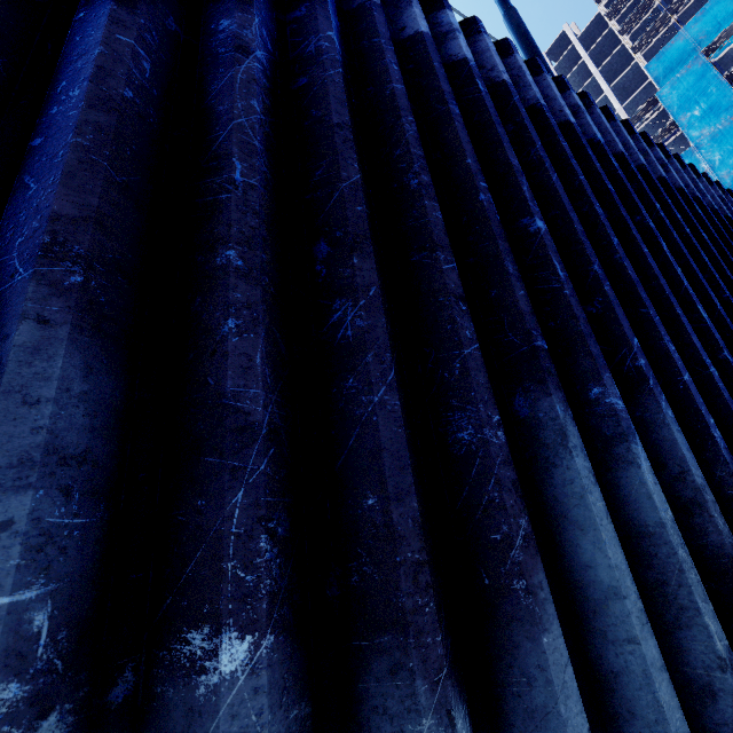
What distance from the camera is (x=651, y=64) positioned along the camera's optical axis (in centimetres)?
4234

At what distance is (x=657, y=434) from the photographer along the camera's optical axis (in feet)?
7.19

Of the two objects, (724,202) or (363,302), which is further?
(724,202)

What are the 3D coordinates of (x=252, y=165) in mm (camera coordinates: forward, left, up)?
(1536, 478, 842)

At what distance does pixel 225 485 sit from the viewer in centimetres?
98

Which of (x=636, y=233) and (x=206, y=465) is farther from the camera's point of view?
(x=636, y=233)

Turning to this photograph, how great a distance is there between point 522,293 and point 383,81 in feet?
5.76

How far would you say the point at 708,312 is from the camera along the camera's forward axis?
11.8ft

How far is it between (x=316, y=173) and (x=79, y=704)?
2023 mm

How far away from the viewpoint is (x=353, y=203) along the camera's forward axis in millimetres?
1730

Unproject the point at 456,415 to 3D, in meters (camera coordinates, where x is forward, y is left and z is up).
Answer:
(1.55, -0.38, -0.21)

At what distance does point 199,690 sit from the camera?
32.3 inches

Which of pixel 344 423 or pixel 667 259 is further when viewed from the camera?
pixel 667 259

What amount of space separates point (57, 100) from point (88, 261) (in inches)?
31.6

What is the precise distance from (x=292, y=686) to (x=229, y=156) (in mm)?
1816

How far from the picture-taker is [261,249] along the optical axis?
4.55 ft

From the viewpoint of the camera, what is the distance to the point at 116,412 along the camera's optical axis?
1035 millimetres

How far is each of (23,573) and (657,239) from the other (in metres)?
4.91

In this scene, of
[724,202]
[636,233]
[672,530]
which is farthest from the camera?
[724,202]

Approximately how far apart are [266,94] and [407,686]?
2.51m

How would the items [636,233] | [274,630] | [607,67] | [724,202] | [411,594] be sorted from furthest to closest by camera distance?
[607,67] > [724,202] > [636,233] > [411,594] > [274,630]

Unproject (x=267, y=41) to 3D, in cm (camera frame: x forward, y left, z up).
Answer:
(212, 57, 188)

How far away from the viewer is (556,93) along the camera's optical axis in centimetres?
423
